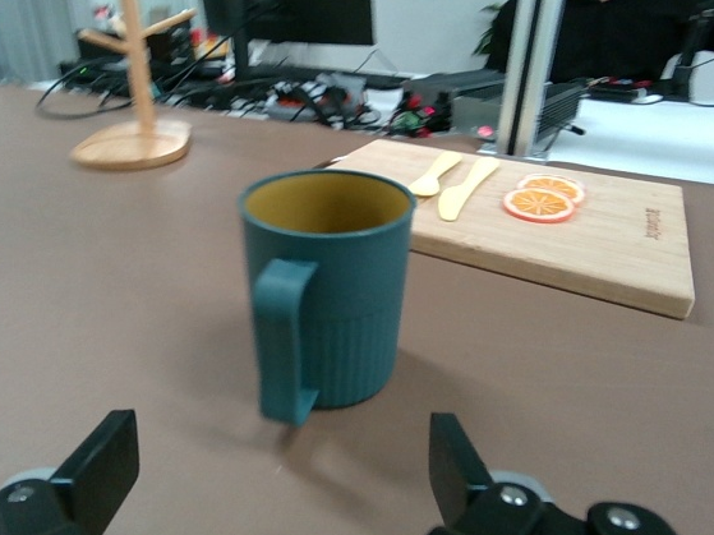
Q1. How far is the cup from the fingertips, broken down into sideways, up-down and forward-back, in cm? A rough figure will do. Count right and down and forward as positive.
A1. 2, -4, 4

